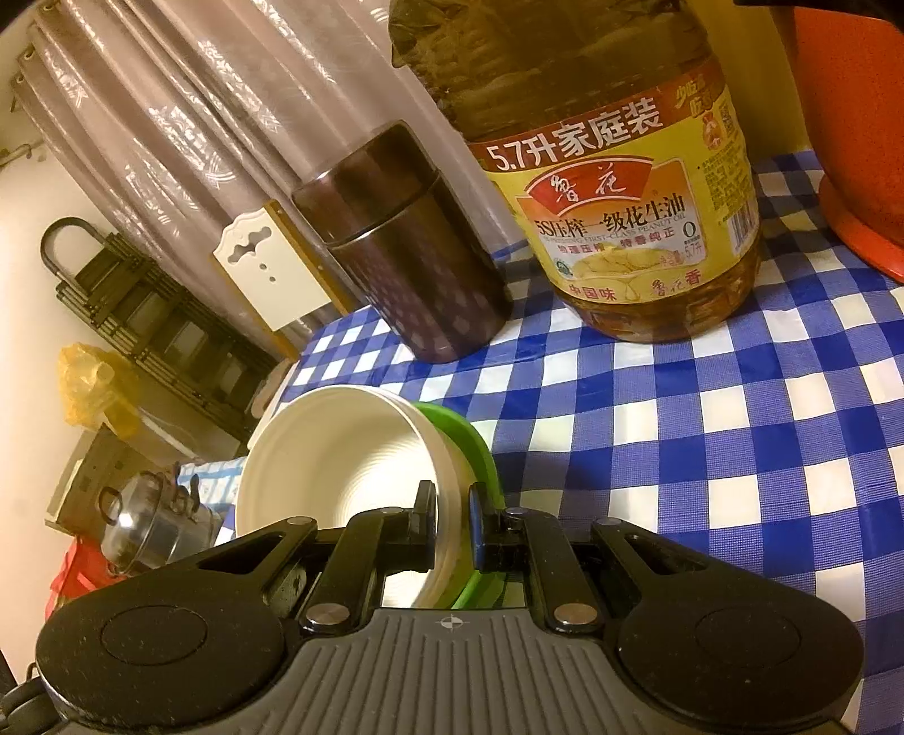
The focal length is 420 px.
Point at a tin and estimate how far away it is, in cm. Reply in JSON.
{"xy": [407, 249], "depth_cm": 31.0}
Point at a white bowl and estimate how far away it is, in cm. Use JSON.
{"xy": [334, 458], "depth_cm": 20.1}
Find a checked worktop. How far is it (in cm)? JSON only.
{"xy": [705, 424], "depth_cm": 20.6}
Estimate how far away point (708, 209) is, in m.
0.179
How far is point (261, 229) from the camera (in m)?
1.141
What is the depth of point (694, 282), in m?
0.211
